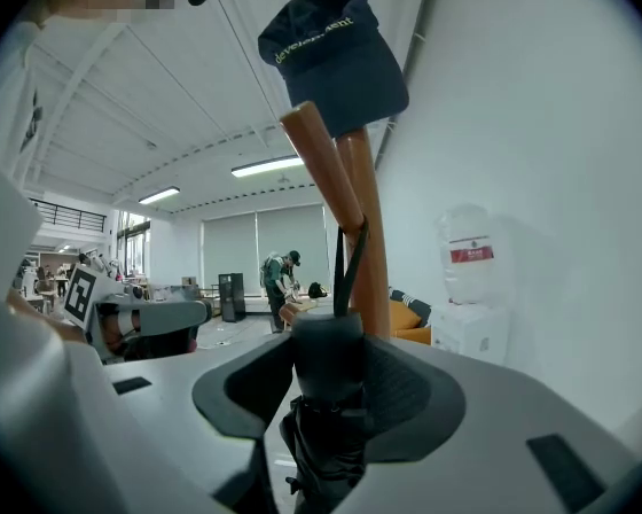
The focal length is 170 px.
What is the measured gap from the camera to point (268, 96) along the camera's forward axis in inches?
55.56

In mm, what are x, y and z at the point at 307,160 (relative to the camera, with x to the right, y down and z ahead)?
(-6, -46, 75)

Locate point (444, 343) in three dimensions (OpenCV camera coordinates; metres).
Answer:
(0.598, 0.434, 0.694)

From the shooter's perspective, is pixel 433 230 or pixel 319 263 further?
pixel 319 263

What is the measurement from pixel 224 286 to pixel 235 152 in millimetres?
2693

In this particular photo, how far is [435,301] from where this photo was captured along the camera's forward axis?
1.342m

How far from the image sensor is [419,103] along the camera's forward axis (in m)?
1.071

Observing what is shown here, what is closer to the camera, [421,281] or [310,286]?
[421,281]

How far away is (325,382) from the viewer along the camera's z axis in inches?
3.70

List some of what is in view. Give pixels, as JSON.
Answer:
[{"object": "brown wooden coat stand", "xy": [359, 205]}, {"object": "dark blue cap", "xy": [331, 53]}, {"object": "water dispenser", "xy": [469, 269]}, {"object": "black folded umbrella", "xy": [325, 459]}]

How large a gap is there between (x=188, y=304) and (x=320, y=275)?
3.856 m

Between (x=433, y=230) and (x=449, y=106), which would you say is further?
(x=433, y=230)

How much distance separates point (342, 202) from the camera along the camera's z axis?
9.7 cm

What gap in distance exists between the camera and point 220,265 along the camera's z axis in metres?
4.151

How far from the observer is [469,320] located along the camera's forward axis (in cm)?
55.8

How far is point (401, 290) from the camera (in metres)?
2.222

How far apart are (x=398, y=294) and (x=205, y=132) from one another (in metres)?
3.405

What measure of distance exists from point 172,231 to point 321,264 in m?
4.481
